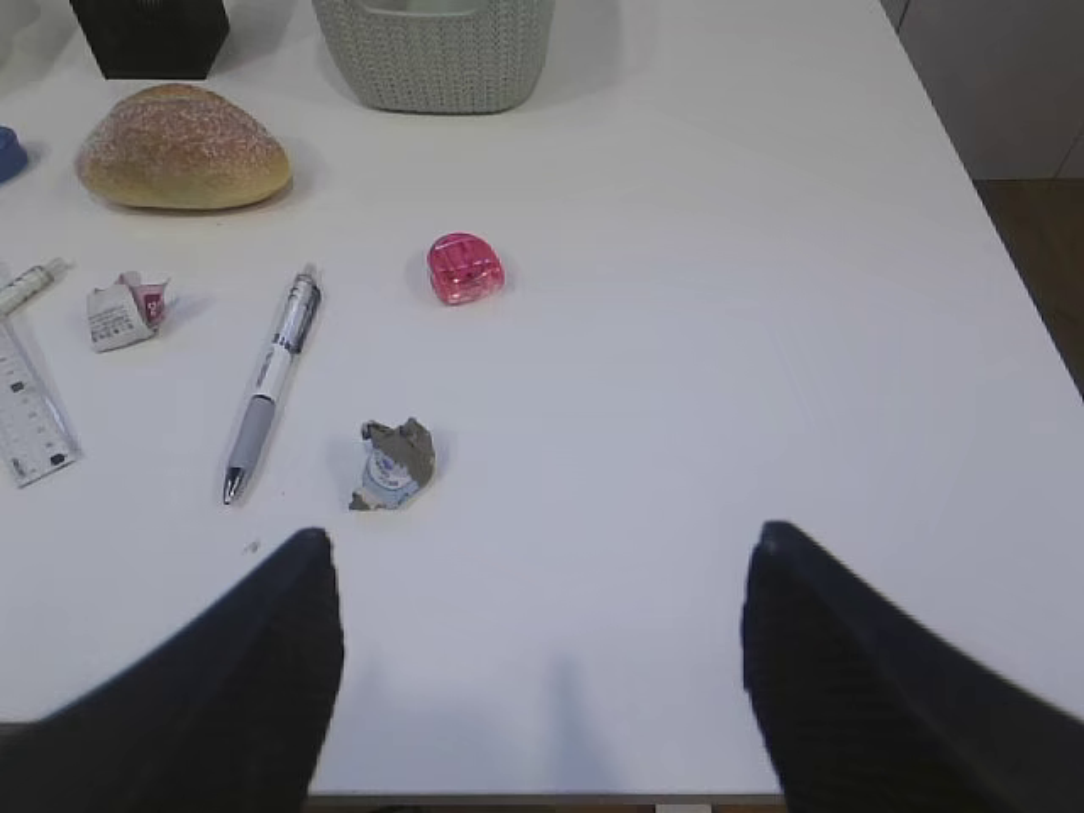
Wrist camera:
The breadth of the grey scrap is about 33 millimeters.
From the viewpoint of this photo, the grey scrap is 364 millimeters away.
